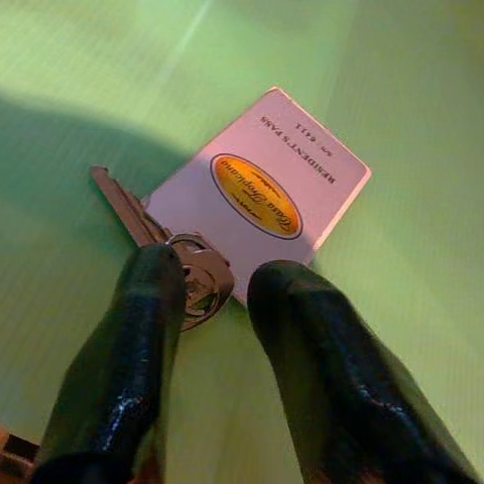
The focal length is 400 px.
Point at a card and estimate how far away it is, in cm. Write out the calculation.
Location: (270, 186)
Edge pixels: (209, 142), (318, 248)
Apparent size = √((318 - 209)² + (248 - 142)²) = 152 px
True size ≈ 5.2 cm
Depth = focal length × true size / apparent size = 400 × 5.2 / 152 = 13.7 cm
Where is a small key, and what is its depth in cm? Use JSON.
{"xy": [208, 272], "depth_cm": 11.5}
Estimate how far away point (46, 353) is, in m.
0.099
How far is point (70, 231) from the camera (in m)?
0.111
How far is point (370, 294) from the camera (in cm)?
14.4
